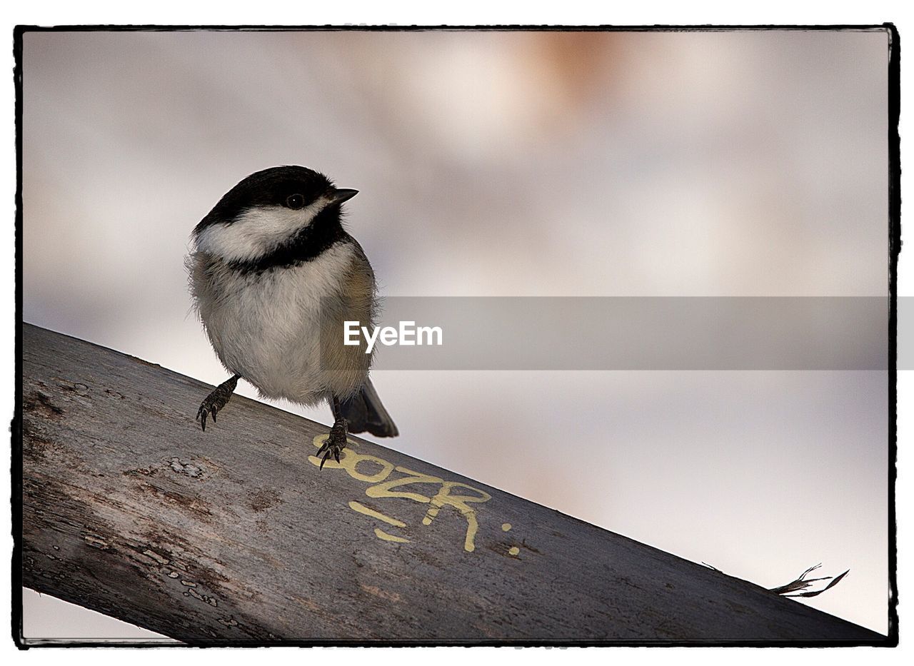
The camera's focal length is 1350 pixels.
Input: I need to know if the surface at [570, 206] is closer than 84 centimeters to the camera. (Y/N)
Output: Y
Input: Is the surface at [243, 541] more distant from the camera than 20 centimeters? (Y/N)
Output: Y
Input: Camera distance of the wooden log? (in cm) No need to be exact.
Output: roughly 40 centimeters
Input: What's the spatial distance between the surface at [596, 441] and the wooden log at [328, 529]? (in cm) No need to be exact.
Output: roughly 9 centimeters
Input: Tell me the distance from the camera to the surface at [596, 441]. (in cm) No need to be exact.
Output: roughly 43 centimeters
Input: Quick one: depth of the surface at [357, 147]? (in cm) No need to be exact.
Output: roughly 43 centimeters
